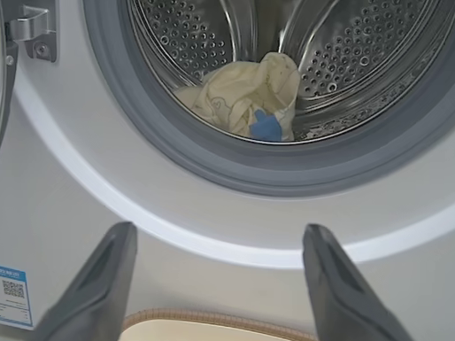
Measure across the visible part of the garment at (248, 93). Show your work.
True span ≈ 12.8 cm
Endpoints: (186, 86), (296, 99)
Span in the image = √((296 − 186)² + (99 − 86)²) = 111 px
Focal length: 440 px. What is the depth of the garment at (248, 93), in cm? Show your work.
Distance from the camera = focal length × true span ÷ span in the image = 440 × 12.8 ÷ 111 = 50.7 cm
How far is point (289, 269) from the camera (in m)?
0.452
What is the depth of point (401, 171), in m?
0.399
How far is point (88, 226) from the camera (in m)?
0.448
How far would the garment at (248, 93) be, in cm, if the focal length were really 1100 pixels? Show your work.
Distance from the camera = focal length × true span ÷ span in the image = 1100 × 12.8 ÷ 111 = 126.8 cm
